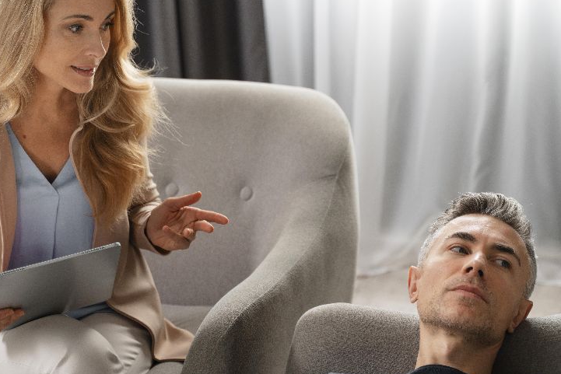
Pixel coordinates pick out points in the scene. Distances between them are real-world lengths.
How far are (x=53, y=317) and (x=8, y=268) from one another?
16 centimetres

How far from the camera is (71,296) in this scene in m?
1.78

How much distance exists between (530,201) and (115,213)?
172 cm

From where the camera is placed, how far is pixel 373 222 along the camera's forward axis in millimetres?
3303

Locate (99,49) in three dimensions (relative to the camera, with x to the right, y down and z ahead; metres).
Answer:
(-0.36, -0.27, 1.84)

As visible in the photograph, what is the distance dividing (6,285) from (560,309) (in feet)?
6.30

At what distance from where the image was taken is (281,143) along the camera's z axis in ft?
7.33

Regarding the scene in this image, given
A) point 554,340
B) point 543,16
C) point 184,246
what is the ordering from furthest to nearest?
point 543,16 → point 184,246 → point 554,340

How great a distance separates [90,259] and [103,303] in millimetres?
262

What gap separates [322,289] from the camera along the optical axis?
2.03 metres

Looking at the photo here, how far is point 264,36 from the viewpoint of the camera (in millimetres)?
3105

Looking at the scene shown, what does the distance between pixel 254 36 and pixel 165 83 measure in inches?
31.4

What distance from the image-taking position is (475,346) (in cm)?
157

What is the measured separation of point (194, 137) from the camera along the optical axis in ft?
7.61

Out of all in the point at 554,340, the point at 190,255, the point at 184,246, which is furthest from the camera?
the point at 190,255

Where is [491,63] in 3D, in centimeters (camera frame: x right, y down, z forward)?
(69, -40, 308)

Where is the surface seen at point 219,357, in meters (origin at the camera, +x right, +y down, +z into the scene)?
(-0.11, 0.31, 1.68)

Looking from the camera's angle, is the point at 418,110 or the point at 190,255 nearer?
the point at 190,255

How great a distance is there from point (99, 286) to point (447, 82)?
1717 mm

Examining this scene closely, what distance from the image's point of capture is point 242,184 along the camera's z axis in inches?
90.3

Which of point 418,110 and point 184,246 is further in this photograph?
point 418,110

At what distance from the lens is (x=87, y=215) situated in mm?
1914

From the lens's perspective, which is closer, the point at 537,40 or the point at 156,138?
the point at 156,138
